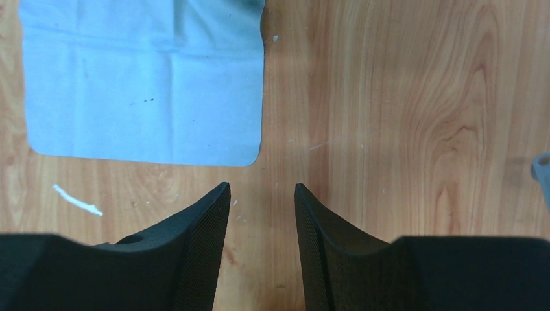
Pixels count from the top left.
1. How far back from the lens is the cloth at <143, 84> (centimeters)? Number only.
16.8
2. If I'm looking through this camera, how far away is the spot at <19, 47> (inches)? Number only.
6.3
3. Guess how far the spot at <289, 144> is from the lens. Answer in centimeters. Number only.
18.2
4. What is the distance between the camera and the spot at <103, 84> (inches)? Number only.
6.5
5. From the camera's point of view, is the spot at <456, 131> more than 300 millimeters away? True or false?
False.
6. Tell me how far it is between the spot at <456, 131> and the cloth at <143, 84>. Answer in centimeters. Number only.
20.7
